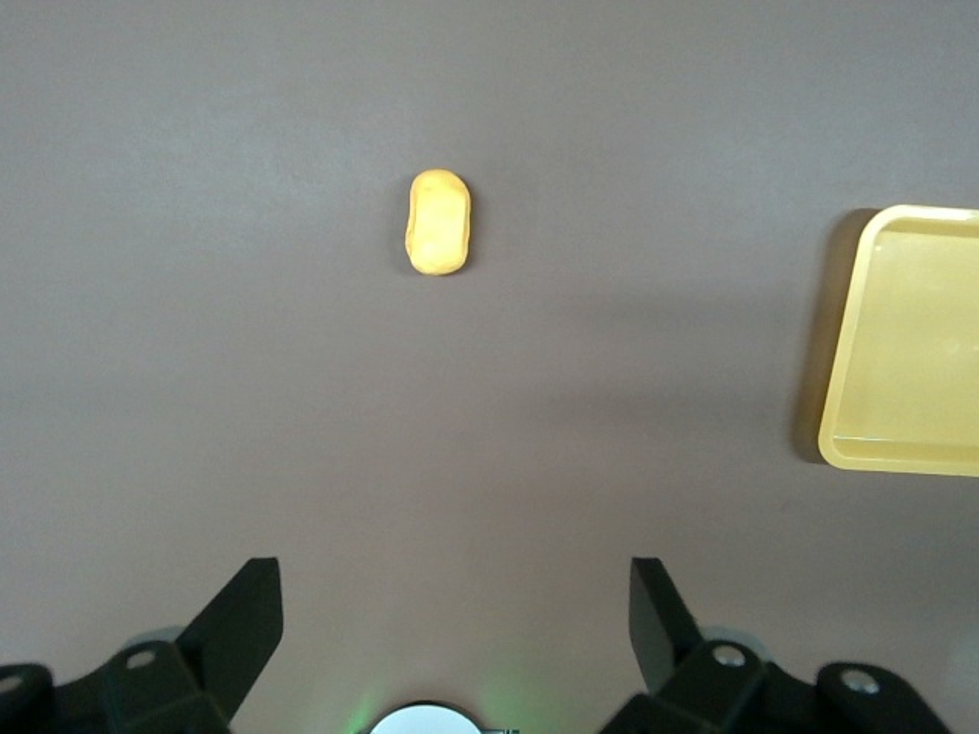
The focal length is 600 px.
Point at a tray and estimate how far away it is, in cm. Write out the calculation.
Pixel: (903, 398)
Endpoints: (898, 207), (898, 471)
Apparent size = 471 − 207 = 264 px
Real size ≈ 26.4 cm
Distance = focal length × real size ÷ apparent size = 600 × 26.4 ÷ 264 = 60.0 cm
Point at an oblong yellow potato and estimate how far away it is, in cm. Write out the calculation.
Pixel: (436, 237)
Endpoints: (435, 274), (440, 171)
Apparent size = √((440 − 435)² + (274 − 171)²) = 103 px
Real size ≈ 9.0 cm
Distance = focal length × real size ÷ apparent size = 600 × 9.0 ÷ 103 = 52.4 cm
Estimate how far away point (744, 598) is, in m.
0.657
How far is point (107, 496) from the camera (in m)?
0.625
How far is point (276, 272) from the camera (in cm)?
57.3
